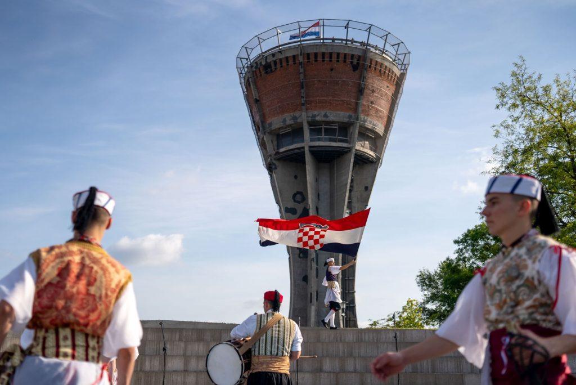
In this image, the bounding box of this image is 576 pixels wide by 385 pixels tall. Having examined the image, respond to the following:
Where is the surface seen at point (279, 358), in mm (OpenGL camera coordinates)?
(-116, -2366, -8719)

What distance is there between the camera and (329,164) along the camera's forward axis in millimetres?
37906

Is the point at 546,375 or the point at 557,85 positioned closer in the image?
the point at 546,375

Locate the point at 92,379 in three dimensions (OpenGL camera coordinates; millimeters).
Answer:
(-1221, -1165, -3826)

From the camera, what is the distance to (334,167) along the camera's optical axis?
37.4 m

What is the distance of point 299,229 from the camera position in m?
20.4

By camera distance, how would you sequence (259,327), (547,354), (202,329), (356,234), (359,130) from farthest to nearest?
(359,130) → (356,234) → (202,329) → (259,327) → (547,354)

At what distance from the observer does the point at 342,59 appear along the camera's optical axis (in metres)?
36.0

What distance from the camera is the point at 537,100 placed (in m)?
25.1

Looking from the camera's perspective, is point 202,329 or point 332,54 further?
point 332,54

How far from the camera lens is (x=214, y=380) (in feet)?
29.9

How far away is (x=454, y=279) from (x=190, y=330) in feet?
114

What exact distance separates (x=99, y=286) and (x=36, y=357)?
0.55 metres

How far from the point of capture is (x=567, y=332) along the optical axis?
329 centimetres

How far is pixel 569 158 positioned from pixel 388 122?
15.0 meters

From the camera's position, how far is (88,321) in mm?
3820

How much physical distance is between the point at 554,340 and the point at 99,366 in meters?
2.73

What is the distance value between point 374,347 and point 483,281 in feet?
42.3

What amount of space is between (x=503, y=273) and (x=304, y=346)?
13115 mm

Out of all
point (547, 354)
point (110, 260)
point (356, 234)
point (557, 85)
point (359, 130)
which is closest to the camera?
point (547, 354)

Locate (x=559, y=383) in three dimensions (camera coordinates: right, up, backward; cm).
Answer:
(150, -106, -339)

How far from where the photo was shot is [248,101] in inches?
1517

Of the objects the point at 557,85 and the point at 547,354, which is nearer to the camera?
the point at 547,354
